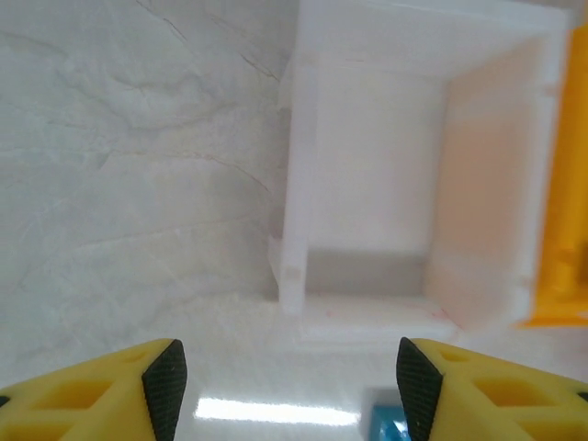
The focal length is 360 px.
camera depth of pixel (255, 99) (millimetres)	219
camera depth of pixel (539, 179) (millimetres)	165
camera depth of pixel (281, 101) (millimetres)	221
